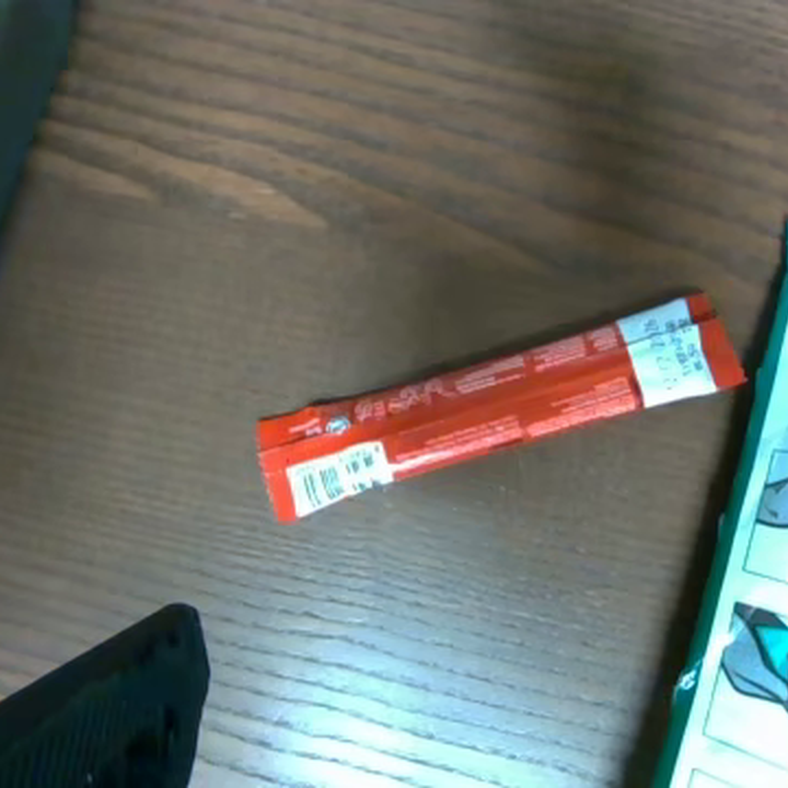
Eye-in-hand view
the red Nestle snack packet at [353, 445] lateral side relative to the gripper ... Left.
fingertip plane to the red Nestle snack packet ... 12.9 centimeters.
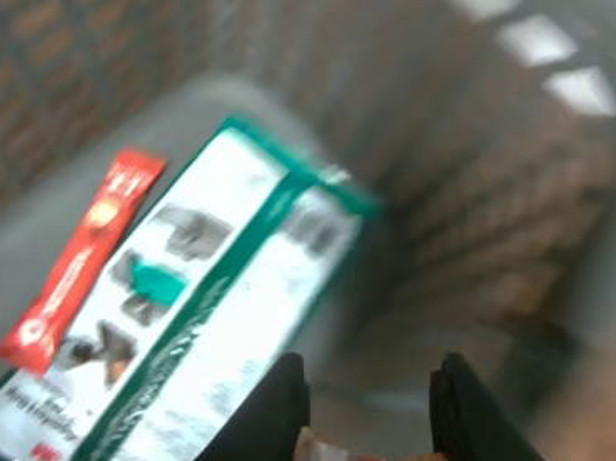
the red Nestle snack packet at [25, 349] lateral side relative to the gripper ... Left.
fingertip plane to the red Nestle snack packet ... 18.5 centimeters.
